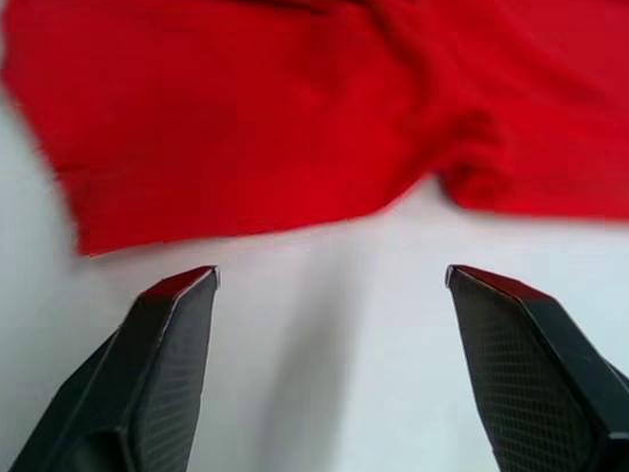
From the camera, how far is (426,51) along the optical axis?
175 millimetres

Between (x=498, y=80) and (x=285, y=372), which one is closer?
(x=285, y=372)

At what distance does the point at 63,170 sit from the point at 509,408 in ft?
0.42

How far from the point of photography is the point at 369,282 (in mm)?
140

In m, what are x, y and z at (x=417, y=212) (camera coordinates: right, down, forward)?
(0.036, -0.008, 0.156)

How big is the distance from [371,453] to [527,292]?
6.8 cm

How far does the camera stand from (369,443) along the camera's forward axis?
0.12 meters

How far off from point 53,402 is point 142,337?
0.01 metres

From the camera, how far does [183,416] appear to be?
0.239 feet

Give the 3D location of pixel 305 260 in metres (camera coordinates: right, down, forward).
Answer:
(-0.003, 0.008, 0.138)

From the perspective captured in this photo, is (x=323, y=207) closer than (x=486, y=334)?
No

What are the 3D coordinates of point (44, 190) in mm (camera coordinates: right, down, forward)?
(-77, -13, 126)

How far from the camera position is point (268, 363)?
0.12m

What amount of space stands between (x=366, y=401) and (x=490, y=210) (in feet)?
0.27

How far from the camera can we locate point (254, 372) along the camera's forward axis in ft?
0.39

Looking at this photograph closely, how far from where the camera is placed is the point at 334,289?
0.14 metres

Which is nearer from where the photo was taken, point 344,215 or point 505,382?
point 505,382

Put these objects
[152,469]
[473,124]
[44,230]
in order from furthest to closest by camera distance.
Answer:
1. [473,124]
2. [44,230]
3. [152,469]

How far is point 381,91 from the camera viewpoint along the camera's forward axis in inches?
6.68

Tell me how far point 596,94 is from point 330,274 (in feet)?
0.52

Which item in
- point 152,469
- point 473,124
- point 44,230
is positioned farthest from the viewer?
point 473,124

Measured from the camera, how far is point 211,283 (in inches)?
3.57

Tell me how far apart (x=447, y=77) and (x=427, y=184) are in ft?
0.15
